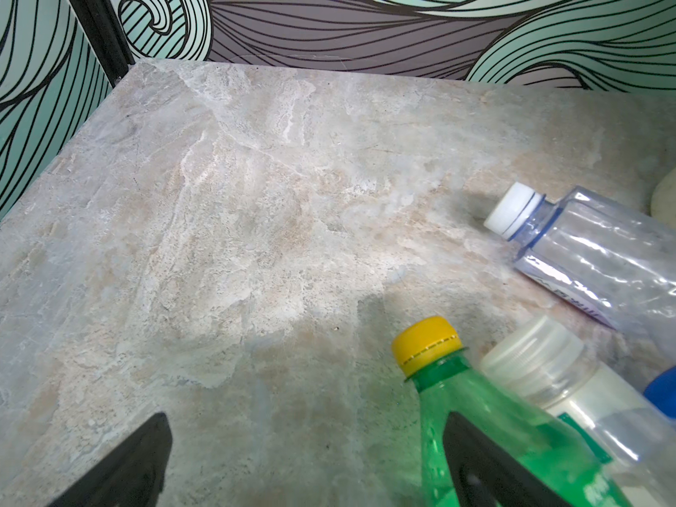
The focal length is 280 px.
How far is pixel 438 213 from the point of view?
0.236m

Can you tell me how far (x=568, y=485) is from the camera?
93 millimetres

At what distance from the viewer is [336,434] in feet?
0.469

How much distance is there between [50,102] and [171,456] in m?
0.361

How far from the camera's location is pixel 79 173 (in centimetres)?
22.0

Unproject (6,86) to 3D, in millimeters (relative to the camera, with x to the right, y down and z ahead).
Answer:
(-302, -143, 230)

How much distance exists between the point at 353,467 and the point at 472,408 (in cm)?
6.3

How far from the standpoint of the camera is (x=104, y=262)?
0.586 feet

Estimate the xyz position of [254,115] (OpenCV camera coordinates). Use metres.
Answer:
(-0.087, -0.131, 0.287)

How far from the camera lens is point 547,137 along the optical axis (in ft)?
1.021

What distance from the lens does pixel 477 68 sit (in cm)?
38.1

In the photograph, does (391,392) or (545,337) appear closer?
(545,337)

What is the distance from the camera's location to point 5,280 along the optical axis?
16.3 cm

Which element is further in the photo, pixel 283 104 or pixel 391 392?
pixel 283 104

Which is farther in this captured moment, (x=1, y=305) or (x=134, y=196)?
(x=134, y=196)

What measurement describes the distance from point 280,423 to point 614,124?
0.423 m

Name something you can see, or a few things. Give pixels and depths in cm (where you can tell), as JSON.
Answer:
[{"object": "clear white-capped bottle", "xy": [609, 259]}, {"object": "green bottle", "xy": [434, 377], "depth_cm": 12.7}]

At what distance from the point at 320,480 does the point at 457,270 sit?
14.8cm
